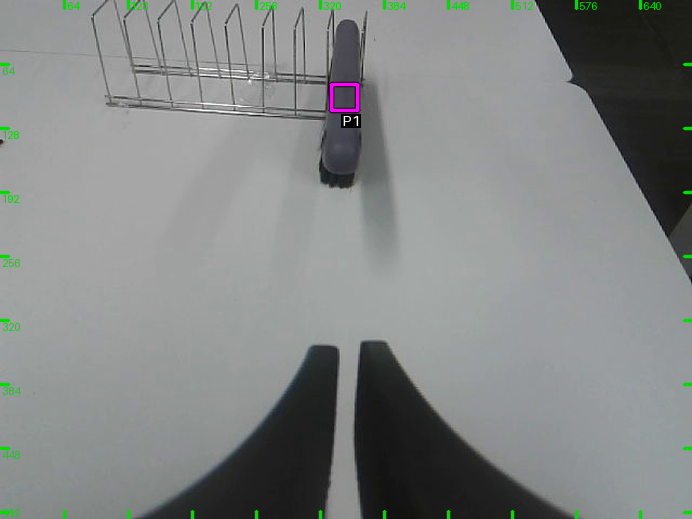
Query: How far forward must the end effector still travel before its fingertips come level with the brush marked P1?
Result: That'd be 379 millimetres.
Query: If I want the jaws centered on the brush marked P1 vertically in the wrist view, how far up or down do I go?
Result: It's 21 millimetres up.
